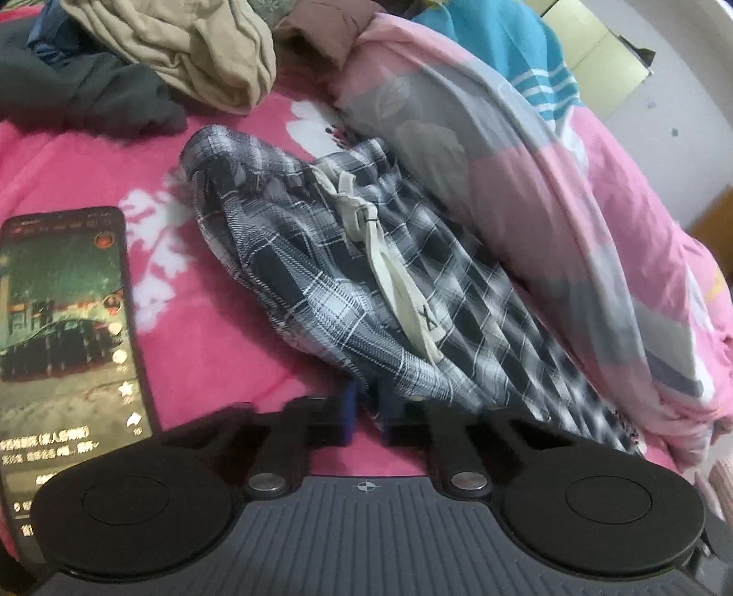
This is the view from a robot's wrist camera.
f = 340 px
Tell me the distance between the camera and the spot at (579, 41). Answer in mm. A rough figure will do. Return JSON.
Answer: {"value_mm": 1292}
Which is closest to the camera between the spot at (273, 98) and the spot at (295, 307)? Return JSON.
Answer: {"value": "spot at (295, 307)"}
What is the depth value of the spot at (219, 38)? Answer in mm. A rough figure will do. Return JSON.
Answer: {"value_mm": 188}
